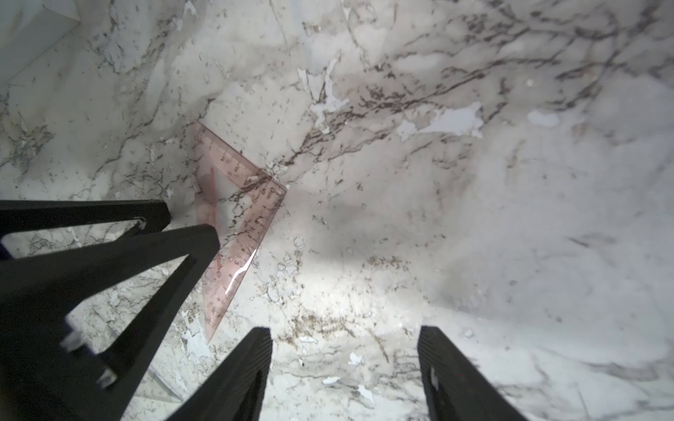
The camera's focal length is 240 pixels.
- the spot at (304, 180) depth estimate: 4.7 inches
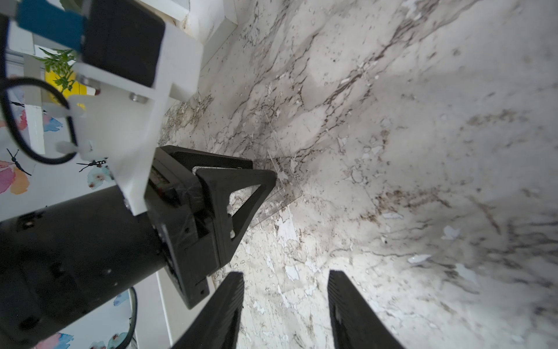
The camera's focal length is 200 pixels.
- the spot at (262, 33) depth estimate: 7.4 inches
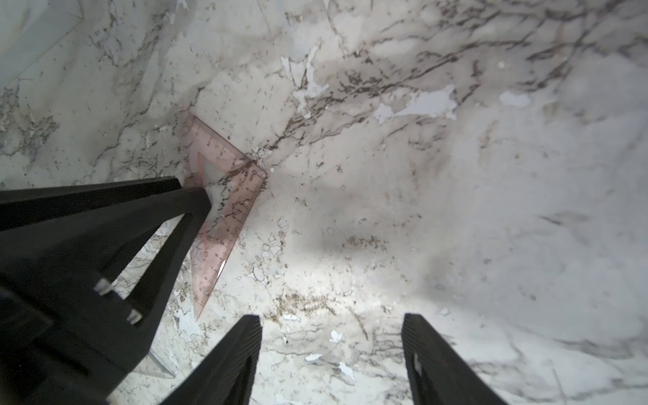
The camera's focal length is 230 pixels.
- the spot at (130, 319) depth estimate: 3.5 inches
